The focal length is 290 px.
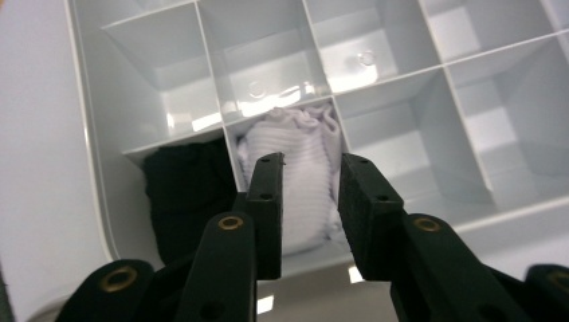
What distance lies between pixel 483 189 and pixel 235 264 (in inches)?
5.64

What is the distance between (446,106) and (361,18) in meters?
0.102

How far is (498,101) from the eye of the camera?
0.202m

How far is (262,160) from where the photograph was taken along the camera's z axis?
110mm

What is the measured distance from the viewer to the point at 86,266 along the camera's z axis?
0.695 ft

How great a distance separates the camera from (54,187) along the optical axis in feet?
0.728

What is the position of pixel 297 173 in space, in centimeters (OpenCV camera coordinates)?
(0.7, 0.7, 16.4)

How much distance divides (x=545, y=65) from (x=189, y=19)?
21.2 cm

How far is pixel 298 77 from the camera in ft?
0.712

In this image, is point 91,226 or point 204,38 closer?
point 204,38

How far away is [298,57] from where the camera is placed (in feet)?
0.720

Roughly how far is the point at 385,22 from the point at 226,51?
0.120 m

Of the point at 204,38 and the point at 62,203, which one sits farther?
the point at 62,203

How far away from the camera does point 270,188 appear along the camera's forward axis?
3.36 inches

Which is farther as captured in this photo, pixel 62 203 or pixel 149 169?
pixel 62 203

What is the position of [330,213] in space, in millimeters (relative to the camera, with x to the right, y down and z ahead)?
(26, 30, 165)

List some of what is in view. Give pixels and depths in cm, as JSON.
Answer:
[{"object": "white ribbed sock", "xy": [302, 177], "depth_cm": 16.3}, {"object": "black sock", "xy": [184, 192], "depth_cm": 16.2}]

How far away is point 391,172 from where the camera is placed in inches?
7.94
